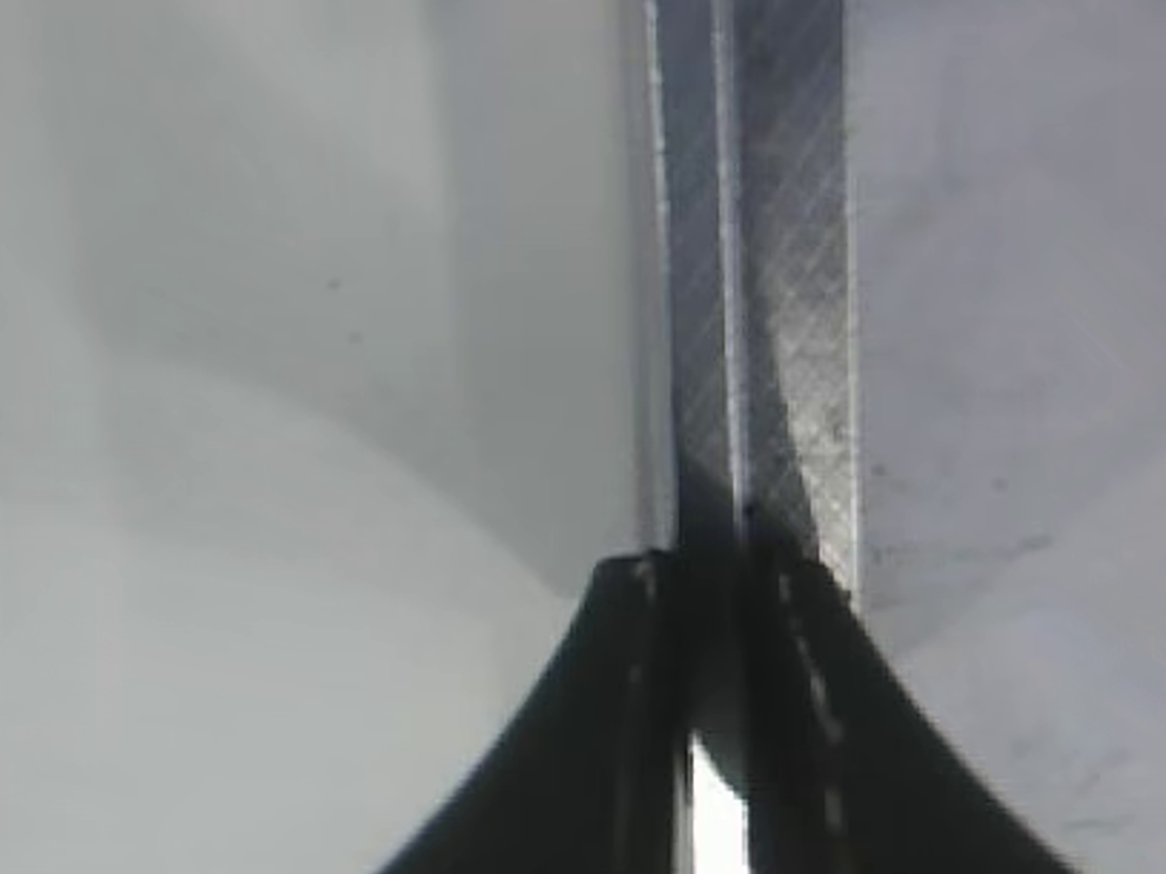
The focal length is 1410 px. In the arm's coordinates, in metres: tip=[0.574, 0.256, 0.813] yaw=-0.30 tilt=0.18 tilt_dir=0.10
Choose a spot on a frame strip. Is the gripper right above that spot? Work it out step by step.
Frame strip: pixel (760, 167)
Where the gripper would land: (706, 663)
Offset right in the picture ≈ 0.004 m
Offset up in the picture ≈ 0.045 m
Picture right, in the arm's axes = (cos(yaw), sin(yaw)) = (cos(-0.30), sin(-0.30)) = (0.955, -0.296)
Picture up, in the arm's axes = (-sin(yaw), cos(yaw)) = (0.296, 0.955)
Move = offset right · picture right + offset up · picture up = 0.004 · (0.955, -0.296) + 0.045 · (0.296, 0.955) = (0.017, 0.042) m
Goal = tip + move = (0.574, 0.256) + (0.017, 0.042) = (0.591, 0.298) m
Length of the move = √(0.017² + 0.042²) = 0.045 m
Lined up (within 0.02 m)? 0.045 ≥ 0.02, so no
